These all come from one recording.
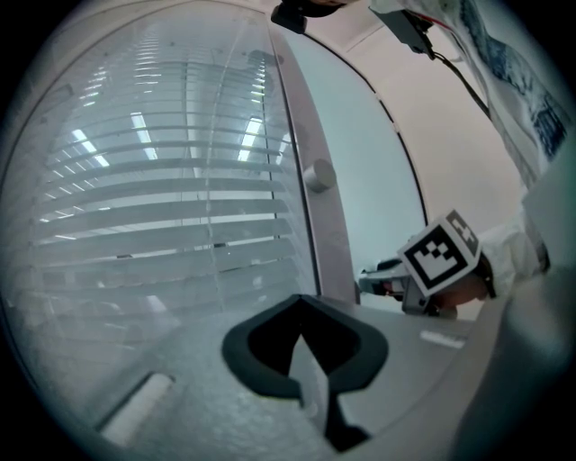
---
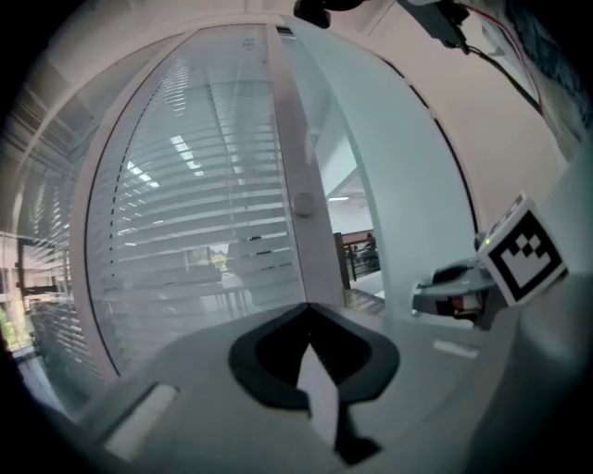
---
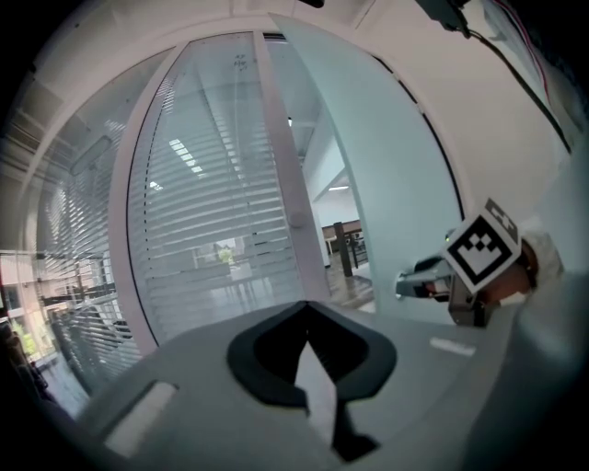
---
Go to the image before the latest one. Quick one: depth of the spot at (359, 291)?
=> 86.5 inches
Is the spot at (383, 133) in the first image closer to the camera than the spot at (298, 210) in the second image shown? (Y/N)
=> N
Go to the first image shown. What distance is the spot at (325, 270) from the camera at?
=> 4.9 inches
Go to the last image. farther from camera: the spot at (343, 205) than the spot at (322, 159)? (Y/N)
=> Y
